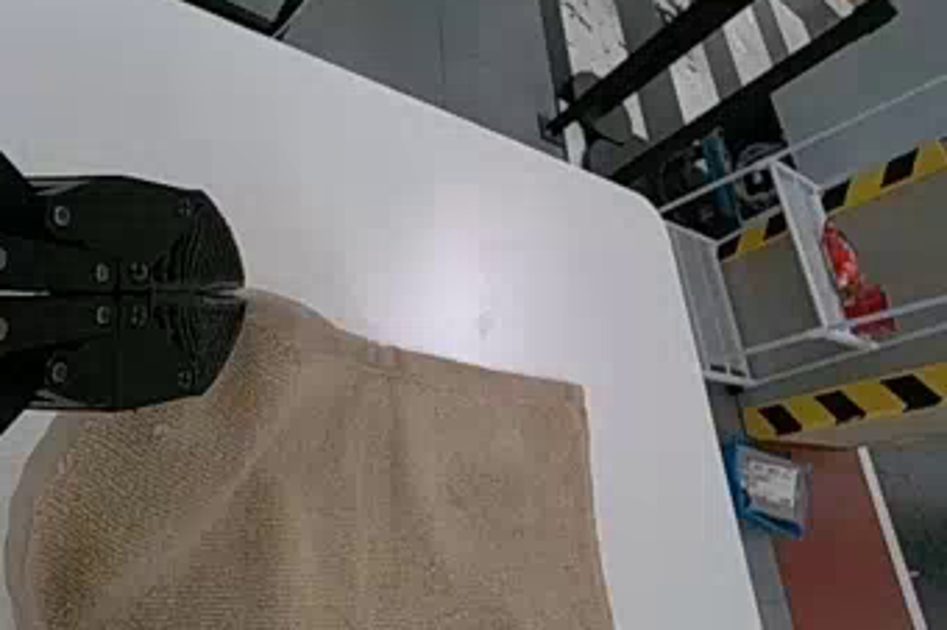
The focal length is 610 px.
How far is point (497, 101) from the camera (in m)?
1.906
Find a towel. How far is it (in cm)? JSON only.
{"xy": [352, 494], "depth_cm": 29.2}
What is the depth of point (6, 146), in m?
0.262
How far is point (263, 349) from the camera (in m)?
0.287
